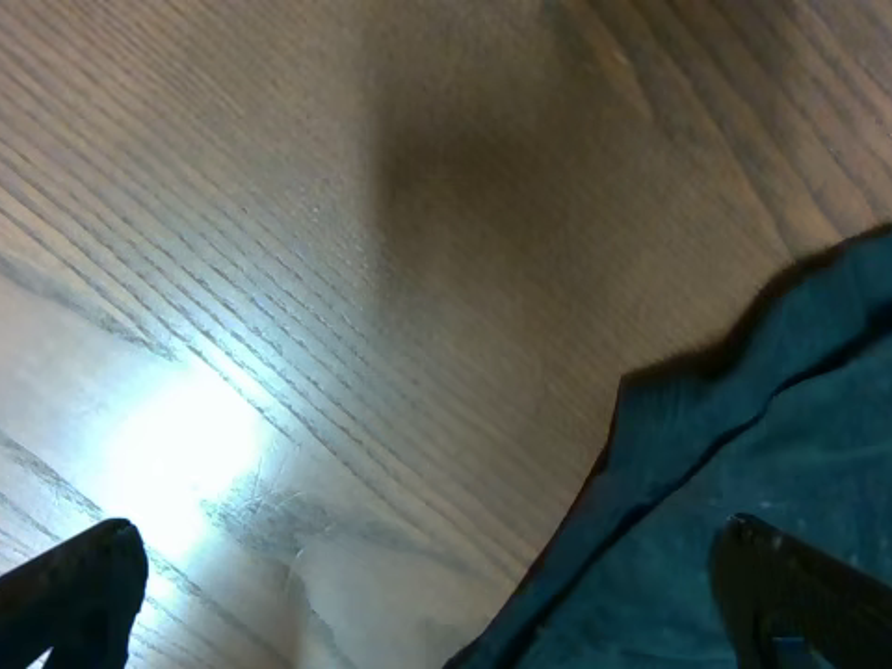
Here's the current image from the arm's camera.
> Left or right: which way must the jaws travel to line up with the fabric at pixel (848, 435)?
right
> How far ahead along the tool axis is the fabric at pixel (848, 435) from the TCP? [m]
0.141
